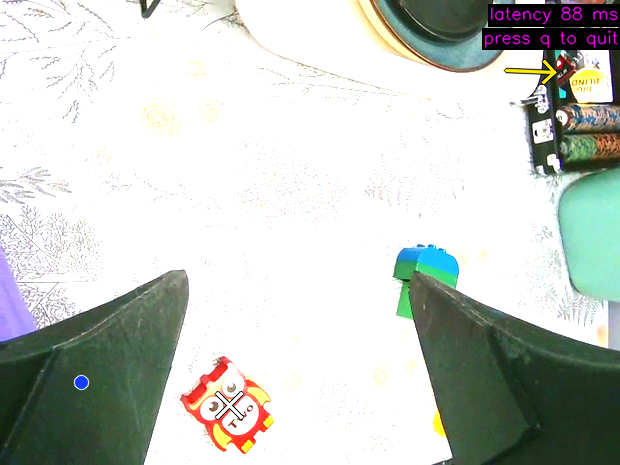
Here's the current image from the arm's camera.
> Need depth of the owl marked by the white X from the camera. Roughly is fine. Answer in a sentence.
I'd estimate 301mm.
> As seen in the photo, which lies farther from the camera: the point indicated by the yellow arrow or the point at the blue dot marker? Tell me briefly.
The point indicated by the yellow arrow, I'd say.
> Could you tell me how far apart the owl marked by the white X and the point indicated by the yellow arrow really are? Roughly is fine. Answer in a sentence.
That's roughly 564mm.
